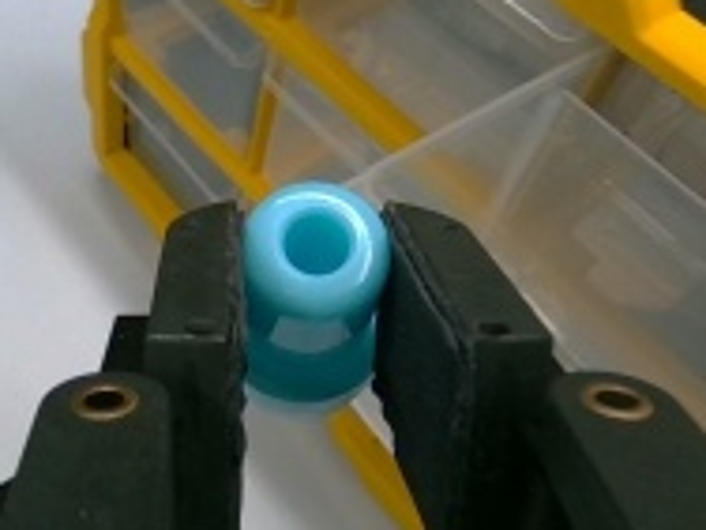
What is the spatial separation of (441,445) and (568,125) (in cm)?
14.6

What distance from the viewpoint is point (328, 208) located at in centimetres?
9.9

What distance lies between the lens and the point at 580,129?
21.0 cm

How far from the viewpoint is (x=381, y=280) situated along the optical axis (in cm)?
9.8

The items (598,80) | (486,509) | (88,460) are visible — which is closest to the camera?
(88,460)

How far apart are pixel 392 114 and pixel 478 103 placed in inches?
1.62

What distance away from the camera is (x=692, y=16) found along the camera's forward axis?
0.688ft

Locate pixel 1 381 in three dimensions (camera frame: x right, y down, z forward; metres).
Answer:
(-0.192, 0.064, 0.428)

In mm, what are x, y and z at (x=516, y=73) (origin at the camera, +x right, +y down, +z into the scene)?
(48, -57, 248)

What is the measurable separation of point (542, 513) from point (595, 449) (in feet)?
0.041

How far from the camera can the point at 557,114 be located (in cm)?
21.3

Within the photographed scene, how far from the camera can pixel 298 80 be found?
32.3cm

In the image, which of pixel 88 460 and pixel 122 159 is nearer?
pixel 88 460

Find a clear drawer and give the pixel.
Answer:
(647, 238)

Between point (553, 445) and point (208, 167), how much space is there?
357 millimetres

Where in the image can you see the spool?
(313,287)

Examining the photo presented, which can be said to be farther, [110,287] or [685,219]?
[110,287]

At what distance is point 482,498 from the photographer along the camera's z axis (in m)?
0.082

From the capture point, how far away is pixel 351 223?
3.88 inches
